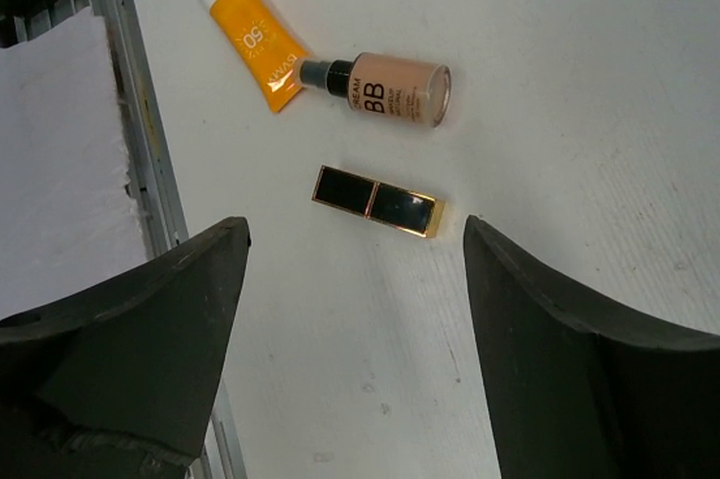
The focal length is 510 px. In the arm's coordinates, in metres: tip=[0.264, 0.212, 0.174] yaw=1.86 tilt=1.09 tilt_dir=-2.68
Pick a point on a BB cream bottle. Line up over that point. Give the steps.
BB cream bottle: pixel (406, 89)
Going straight down, the gripper lands at: (453, 247)
Offset right in the picture ≈ -0.016 m
Offset up in the picture ≈ 0.085 m
Picture right, in the arm's axes = (cos(yaw), sin(yaw)) = (cos(1.86), sin(1.86)) = (-0.285, 0.958)
Picture up, in the arm's axes = (-sin(yaw), cos(yaw)) = (-0.958, -0.285)
Move = offset right × picture right + offset up × picture up = -0.016 × (-0.285, 0.958) + 0.085 × (-0.958, -0.285) = (-0.077, -0.040) m
Goal = tip + move = (0.264, 0.212) + (-0.077, -0.040) = (0.187, 0.172) m
Length of the move = √((-0.077)² + (-0.040)²) = 0.087 m
Lined up already (within 0.02 m)? 0.087 ≥ 0.02, so no
